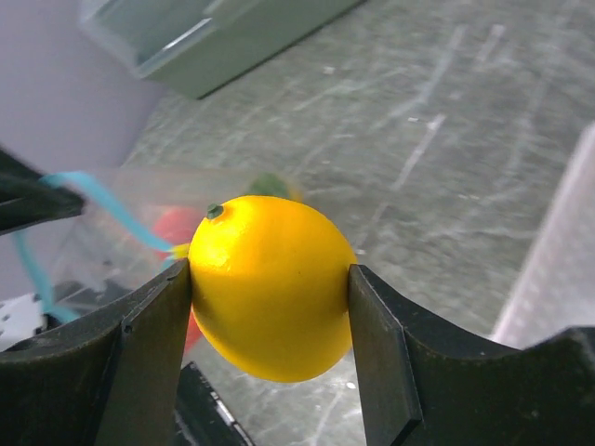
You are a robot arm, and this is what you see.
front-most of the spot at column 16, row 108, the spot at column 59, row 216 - the spot at column 59, row 216
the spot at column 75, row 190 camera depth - 30.4 centimeters
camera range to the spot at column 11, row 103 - 62.1 centimeters
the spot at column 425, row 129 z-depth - 45.3 centimeters
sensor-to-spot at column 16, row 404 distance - 5.1 centimeters
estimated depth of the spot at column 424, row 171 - 44.2 centimeters
